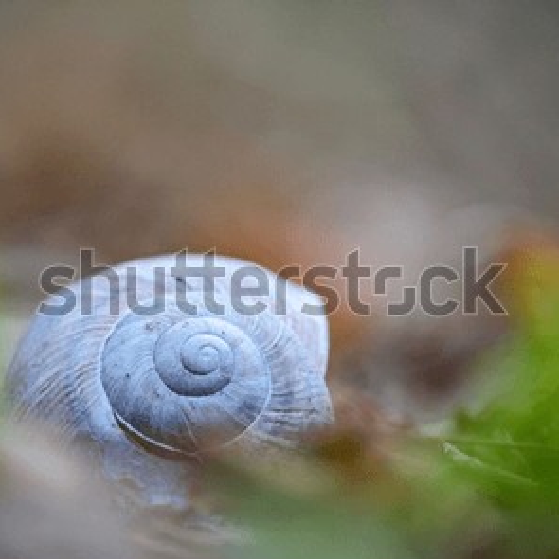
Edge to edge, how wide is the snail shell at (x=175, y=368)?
Approximately 3.5 cm.
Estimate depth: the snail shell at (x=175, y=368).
Approximately 15.4 cm.
